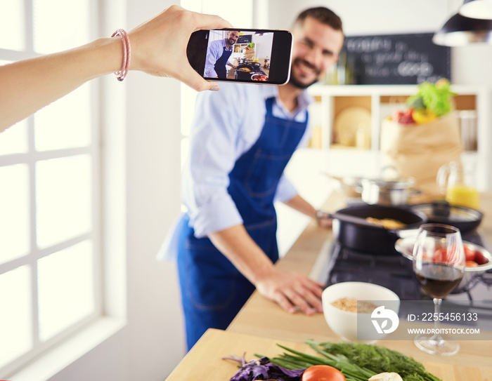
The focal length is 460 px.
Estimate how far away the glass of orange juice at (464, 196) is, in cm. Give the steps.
Edge pixels: (446, 192), (479, 198)
True size: about 14.5 cm
Size in pixels = sqrt((479 - 446)^2 + (198 - 192)^2) = 34 px
Distance = focal length * true size / size in pixels = 460 * 14.5 / 34 = 196.2 cm
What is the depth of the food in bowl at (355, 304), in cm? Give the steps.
Edge pixels: (332, 302), (374, 309)
True size: about 8.3 cm
Size in pixels = sqrt((374 - 332)^2 + (309 - 302)^2) = 43 px
Distance = focal length * true size / size in pixels = 460 * 8.3 / 43 = 88.8 cm
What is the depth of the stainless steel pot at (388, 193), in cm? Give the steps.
Edge pixels: (361, 192), (410, 191)
True size: about 19.1 cm
Size in pixels = sqrt((410 - 361)^2 + (192 - 191)^2) = 49 px
Distance = focal length * true size / size in pixels = 460 * 19.1 / 49 = 179.3 cm
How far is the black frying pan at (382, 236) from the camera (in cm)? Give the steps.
Edge pixels: (333, 220), (418, 228)
True size: about 24.6 cm
Size in pixels = sqrt((418 - 333)^2 + (228 - 220)^2) = 85 px
Distance = focal length * true size / size in pixels = 460 * 24.6 / 85 = 133.1 cm
